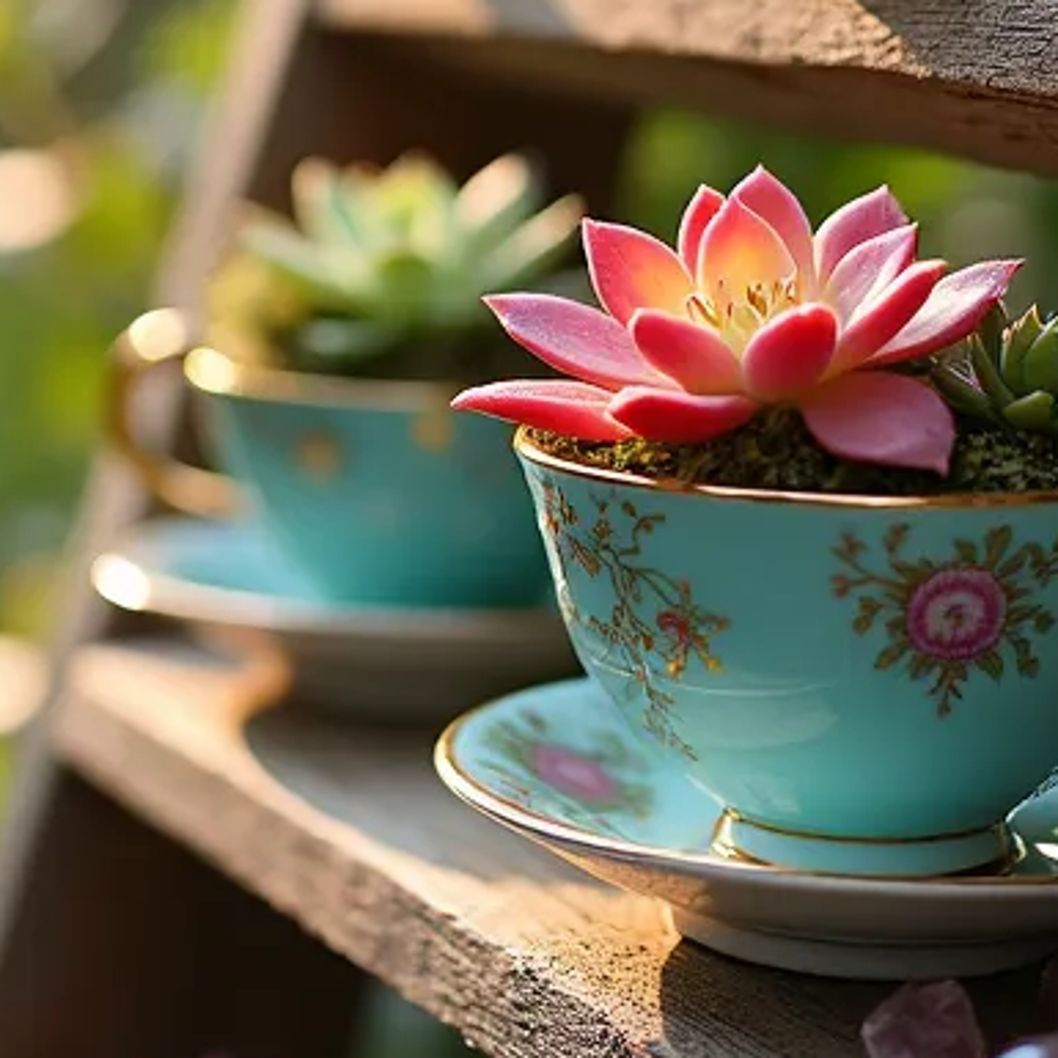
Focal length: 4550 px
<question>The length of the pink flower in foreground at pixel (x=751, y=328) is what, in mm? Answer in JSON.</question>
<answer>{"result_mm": 91}</answer>
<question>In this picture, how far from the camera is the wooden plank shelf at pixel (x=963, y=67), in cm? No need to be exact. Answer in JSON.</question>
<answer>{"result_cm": 79}</answer>
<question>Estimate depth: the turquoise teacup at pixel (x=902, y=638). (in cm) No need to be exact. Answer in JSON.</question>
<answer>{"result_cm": 77}</answer>
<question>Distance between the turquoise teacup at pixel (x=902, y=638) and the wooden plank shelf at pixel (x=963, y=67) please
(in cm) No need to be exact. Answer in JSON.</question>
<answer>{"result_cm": 10}</answer>
